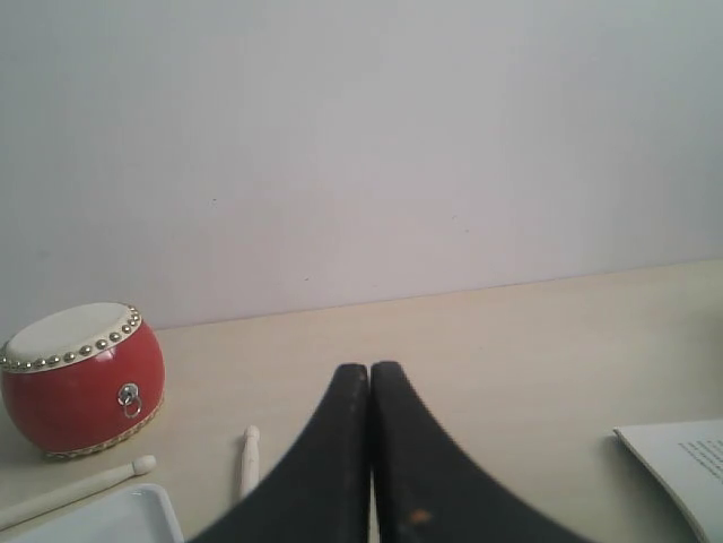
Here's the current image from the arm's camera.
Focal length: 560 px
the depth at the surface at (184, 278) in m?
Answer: It's roughly 0.704 m from the lens.
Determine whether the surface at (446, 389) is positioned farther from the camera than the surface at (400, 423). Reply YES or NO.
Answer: YES
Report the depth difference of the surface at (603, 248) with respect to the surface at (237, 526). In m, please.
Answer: The gap is 0.620 m.
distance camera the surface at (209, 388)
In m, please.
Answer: Around 0.576 m.
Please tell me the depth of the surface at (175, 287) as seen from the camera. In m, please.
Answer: That's 0.709 m.
